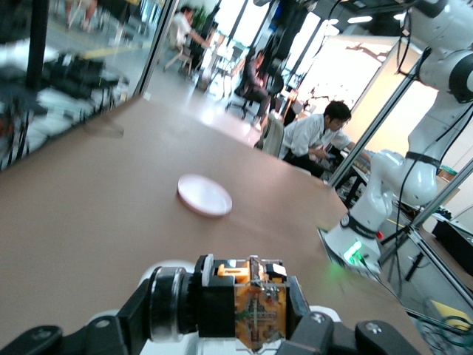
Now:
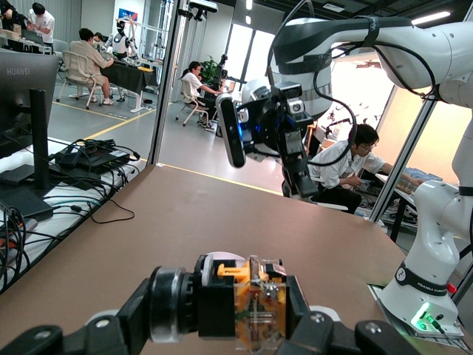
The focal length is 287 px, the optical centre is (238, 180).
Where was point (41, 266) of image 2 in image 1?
[40, 156]
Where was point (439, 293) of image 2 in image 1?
[370, 237]
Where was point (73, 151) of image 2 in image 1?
[63, 64]
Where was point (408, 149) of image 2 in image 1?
[373, 127]
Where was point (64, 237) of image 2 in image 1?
[58, 138]
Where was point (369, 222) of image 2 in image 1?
[327, 185]
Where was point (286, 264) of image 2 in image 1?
[253, 200]
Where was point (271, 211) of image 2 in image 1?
[245, 158]
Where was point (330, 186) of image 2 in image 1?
[299, 153]
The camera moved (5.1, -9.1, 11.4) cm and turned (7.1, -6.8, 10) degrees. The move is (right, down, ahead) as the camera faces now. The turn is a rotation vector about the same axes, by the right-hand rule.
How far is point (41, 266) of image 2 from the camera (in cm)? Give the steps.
Match in image 1: (40, 156)
Lens distortion: small
Corrected for the turn = (40, 156) rotated by (-7.1, 6.8, -10) degrees = (88, 222)
Shift in x = 88 - 41 = 47 px
Pixels from centre = 88 - 238 = -150 px
Depth = (focal length · move right - pixels from centre · move ahead) / shift = (287 · 5.1 - (-150) · 11.4) / 47 = (1463.7 - (-1710)) / 47 = 3173.7 / 47 = 67.5 cm
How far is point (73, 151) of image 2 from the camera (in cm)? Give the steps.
Match in image 1: (63, 64)
Lens distortion: small
Corrected for the turn = (63, 64) rotated by (-7.1, 6.8, -10) degrees = (99, 135)
Shift in x = 99 - 73 = 26 px
Pixels from centre = 99 - 238 = -139 px
Depth = (focal length · move right - pixels from centre · move ahead) / shift = (287 · 5.1 - (-139) · 11.4) / 26 = (1463.7 - (-1584.6)) / 26 = 3048.3 / 26 = 117.2 cm
